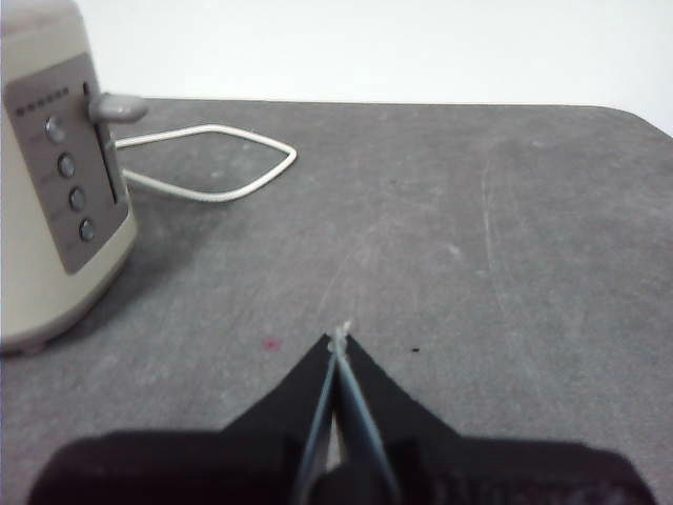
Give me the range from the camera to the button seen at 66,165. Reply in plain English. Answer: That's 26.0 cm.
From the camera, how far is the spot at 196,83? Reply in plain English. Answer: It's roughly 70.2 cm from the lens.
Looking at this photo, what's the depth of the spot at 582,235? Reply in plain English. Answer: I'd say 40.5 cm.
